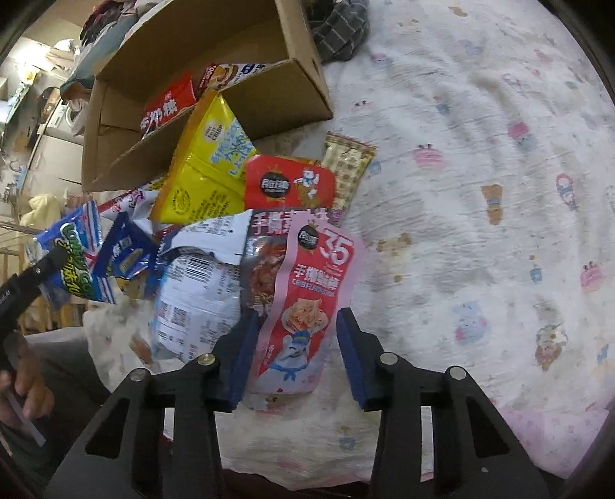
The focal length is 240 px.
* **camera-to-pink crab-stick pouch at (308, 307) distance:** 129 mm
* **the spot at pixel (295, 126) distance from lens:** 181 mm
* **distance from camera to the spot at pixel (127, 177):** 204 mm
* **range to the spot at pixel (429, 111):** 136 mm
